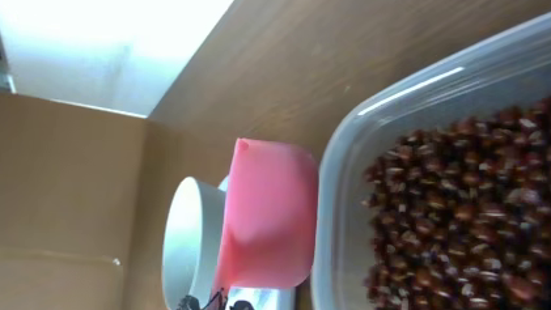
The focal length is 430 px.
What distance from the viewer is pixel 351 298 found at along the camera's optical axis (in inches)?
7.62

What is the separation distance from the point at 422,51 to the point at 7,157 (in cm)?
108.2

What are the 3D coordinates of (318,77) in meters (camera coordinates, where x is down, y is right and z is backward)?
(-0.067, 0.036, -0.381)

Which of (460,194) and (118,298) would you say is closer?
(460,194)

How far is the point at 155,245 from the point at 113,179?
36.8 cm

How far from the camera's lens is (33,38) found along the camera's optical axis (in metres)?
0.796

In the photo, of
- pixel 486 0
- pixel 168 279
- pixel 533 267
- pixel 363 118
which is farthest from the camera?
pixel 168 279

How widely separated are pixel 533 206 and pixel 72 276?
1.114 meters

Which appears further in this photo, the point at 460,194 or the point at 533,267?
the point at 460,194

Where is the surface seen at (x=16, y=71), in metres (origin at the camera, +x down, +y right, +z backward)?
(-0.200, -0.615, -0.943)

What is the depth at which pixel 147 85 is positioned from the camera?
984mm

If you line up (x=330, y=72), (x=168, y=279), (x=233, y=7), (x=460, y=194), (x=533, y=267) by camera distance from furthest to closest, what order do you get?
(x=233, y=7) → (x=168, y=279) → (x=330, y=72) → (x=460, y=194) → (x=533, y=267)

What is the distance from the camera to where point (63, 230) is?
3.431 ft

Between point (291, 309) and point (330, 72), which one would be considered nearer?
point (291, 309)

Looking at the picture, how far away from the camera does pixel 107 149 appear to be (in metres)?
1.135

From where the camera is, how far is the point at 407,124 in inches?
7.44

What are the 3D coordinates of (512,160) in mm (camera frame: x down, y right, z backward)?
(2, 82, -159)

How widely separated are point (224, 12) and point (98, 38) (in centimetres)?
27.9

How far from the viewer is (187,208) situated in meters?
0.417

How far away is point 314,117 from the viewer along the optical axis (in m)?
0.376

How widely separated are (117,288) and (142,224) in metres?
0.223

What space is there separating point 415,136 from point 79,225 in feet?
3.496

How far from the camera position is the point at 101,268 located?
3.504ft
